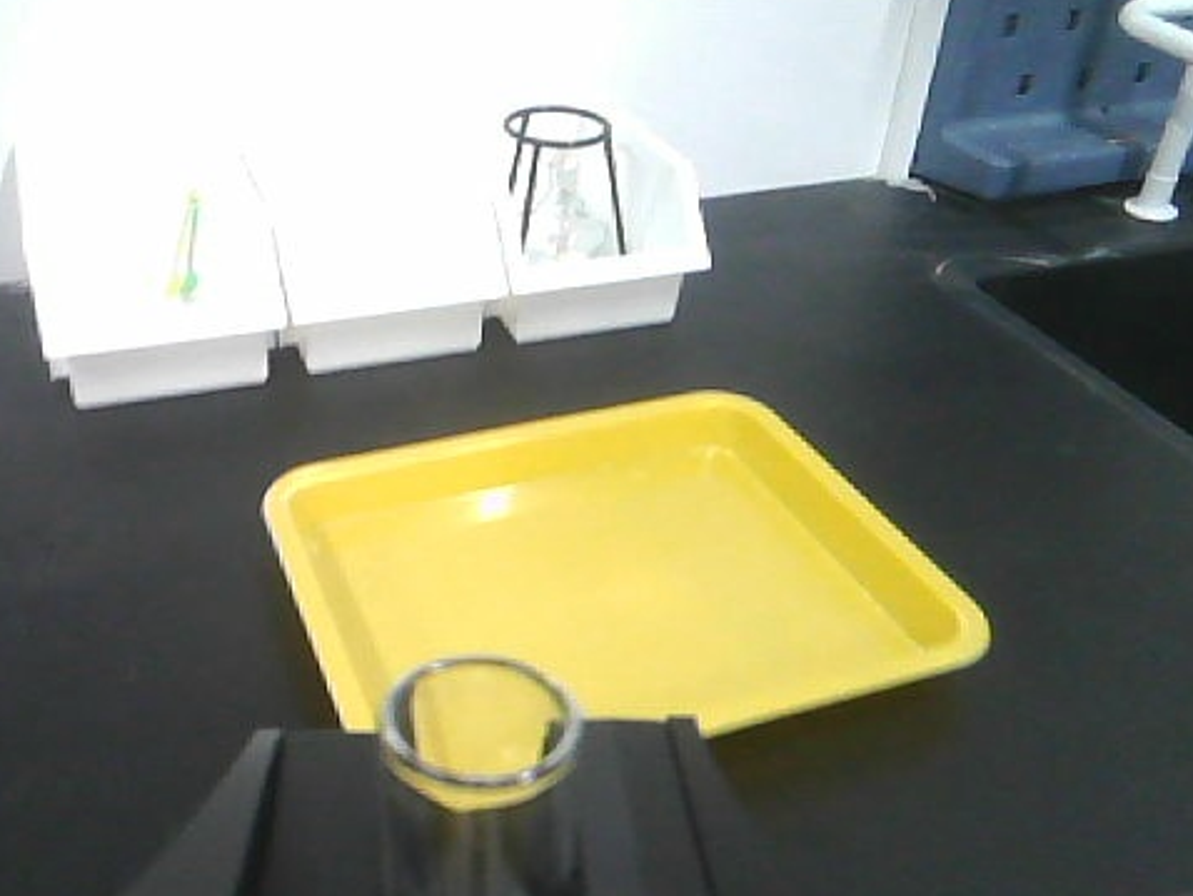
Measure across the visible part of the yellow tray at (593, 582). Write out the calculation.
Actual size ≈ 33.1 cm
Edges: (309, 634), (894, 528)
Size in the image = √((894 − 309)² + (634 − 528)²) = 595 px
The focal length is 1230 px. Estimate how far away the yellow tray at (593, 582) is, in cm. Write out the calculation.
Depth = focal length × actual size ÷ size in the image = 1230 × 33.1 ÷ 595 = 68.4 cm
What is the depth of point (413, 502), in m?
0.742
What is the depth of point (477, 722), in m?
0.111
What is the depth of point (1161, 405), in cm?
117.4
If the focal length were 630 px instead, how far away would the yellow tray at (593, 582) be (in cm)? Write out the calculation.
Depth = focal length × actual size ÷ size in the image = 630 × 33.1 ÷ 595 = 35.0 cm
